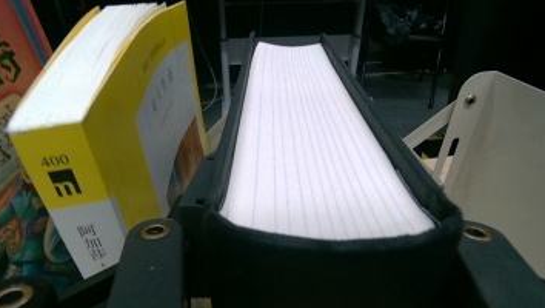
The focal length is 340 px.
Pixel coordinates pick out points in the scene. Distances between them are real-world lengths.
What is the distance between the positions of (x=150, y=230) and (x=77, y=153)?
0.073ft

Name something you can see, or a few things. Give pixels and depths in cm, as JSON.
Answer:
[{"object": "yellow book", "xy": [106, 130], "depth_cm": 7.9}]

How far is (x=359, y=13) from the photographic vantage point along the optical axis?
1.808 meters

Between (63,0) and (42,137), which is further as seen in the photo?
(63,0)

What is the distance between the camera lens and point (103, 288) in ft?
0.222

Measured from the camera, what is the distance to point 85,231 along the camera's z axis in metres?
0.078

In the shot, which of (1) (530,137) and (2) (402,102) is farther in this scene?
(2) (402,102)

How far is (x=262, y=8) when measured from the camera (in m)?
1.821

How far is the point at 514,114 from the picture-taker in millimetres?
227

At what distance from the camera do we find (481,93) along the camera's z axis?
24.4cm

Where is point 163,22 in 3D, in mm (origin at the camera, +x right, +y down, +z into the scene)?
(-50, -60, 152)

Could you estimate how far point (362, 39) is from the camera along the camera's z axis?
75.00 inches

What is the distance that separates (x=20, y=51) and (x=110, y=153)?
125 millimetres

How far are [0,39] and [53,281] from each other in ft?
0.393

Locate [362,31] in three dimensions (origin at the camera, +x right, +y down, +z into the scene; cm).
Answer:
(49.8, -67.6, 186.4)

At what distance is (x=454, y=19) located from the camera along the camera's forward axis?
1.882 m

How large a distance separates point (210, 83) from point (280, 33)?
20.26 inches

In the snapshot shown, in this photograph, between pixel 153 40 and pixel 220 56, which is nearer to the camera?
pixel 153 40
